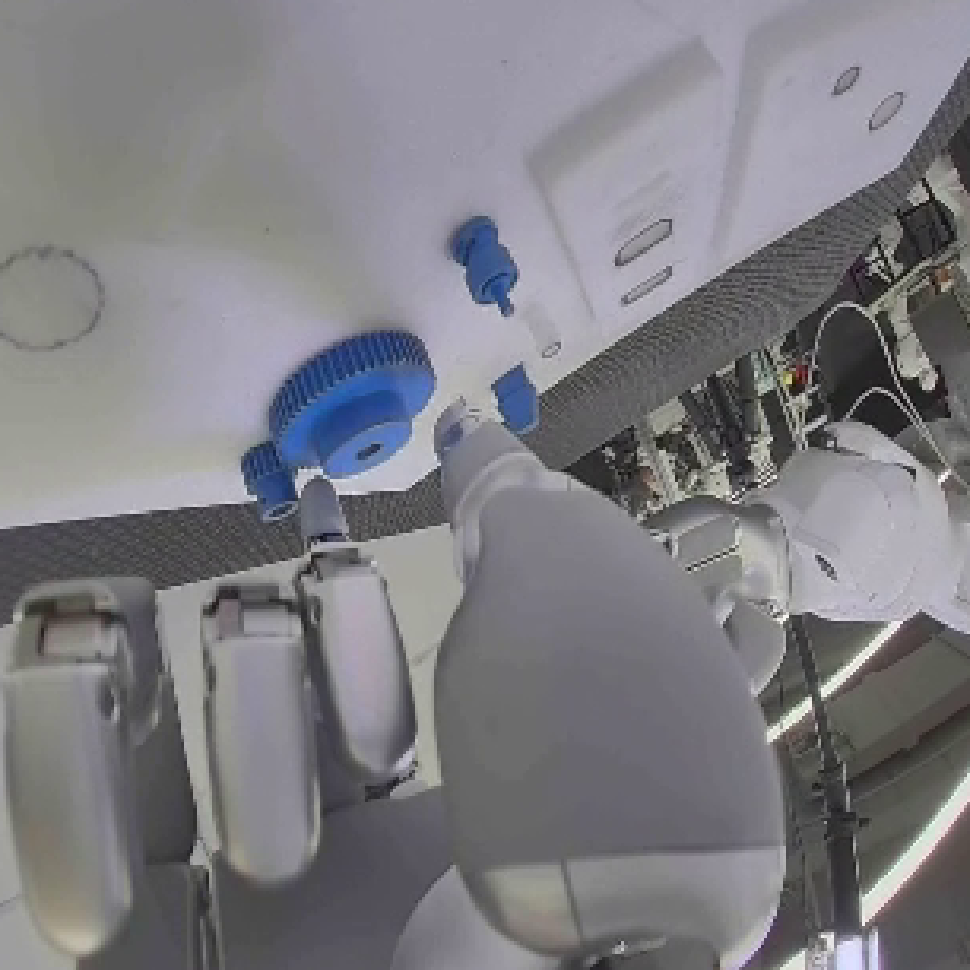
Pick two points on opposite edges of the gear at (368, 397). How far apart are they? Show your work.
Actual size ≈ 5.7 cm
Edges: (271, 446), (433, 365)
Size in pixels = √((433 - 271)² + (446 - 365)²) = 181 px
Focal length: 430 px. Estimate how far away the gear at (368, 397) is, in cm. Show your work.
Distance from the camera = focal length × actual size / size in pixels = 430 × 5.7 / 181 = 13.5 cm
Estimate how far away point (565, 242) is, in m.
0.120
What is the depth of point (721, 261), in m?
0.173
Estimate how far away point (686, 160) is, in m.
0.098
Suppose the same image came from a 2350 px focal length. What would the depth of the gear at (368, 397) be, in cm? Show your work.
Distance from the camera = focal length × actual size / size in pixels = 2350 × 5.7 / 181 = 74.0 cm
